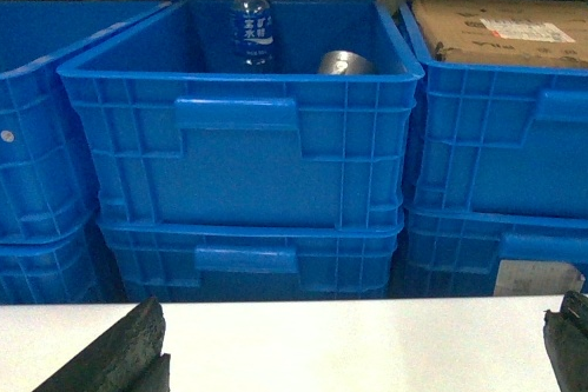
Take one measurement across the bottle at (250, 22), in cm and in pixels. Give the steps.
Physical span ≈ 5.7 cm
Edge pixels: (231, 23), (271, 21)
Span in pixels = √((271 − 231)² + (23 − 21)²) = 40 px
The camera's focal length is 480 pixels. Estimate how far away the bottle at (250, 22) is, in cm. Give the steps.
Depth = focal length × physical span ÷ span in pixels = 480 × 5.7 ÷ 40 = 68.4 cm
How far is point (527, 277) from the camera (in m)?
0.54
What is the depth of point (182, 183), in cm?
44.9
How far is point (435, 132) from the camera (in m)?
0.46
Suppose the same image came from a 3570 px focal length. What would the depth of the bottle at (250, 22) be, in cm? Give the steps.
Depth = focal length × physical span ÷ span in pixels = 3570 × 5.7 ÷ 40 = 508.7 cm
